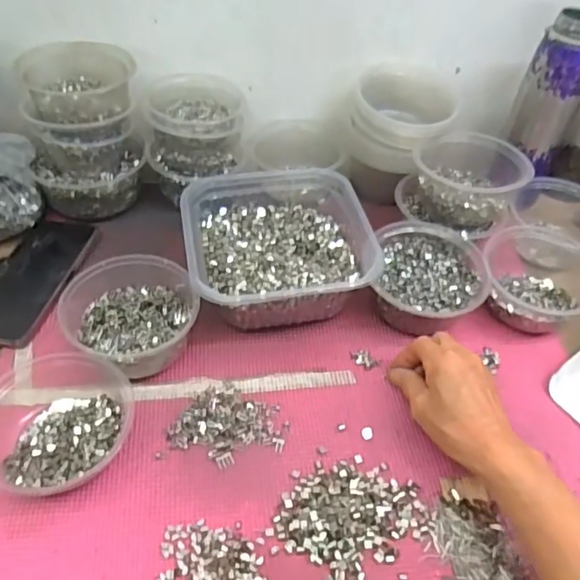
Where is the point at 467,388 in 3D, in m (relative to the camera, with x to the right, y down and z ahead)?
(0.133, 0.074, 0.409)

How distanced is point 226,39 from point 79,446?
1.523 ft

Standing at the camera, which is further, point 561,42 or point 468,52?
point 468,52

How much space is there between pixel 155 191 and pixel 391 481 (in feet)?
1.375

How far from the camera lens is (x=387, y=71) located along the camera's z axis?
0.609 m

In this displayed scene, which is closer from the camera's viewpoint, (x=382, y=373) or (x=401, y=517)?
(x=401, y=517)

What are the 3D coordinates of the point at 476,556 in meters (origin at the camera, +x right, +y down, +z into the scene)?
(0.134, 0.191, 0.392)

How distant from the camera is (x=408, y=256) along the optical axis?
0.546m

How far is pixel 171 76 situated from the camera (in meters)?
0.616

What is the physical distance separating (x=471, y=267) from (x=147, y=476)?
346 mm

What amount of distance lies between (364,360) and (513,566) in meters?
0.197

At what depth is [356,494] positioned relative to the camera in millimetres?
411

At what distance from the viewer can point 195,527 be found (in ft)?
1.301

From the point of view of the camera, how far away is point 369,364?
50.2 cm

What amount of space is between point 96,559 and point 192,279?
0.222 meters

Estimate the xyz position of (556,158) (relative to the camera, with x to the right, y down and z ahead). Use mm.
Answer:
(341, -169, 702)

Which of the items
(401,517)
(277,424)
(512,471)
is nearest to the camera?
(512,471)

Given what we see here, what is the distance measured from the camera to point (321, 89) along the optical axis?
66.5 centimetres

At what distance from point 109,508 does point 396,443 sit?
0.228 metres

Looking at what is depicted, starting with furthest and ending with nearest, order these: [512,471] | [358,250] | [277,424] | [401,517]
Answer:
[358,250] > [277,424] > [401,517] > [512,471]

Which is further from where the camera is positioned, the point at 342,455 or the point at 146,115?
the point at 146,115

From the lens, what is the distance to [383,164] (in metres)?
0.623

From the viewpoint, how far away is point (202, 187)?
1.791 ft
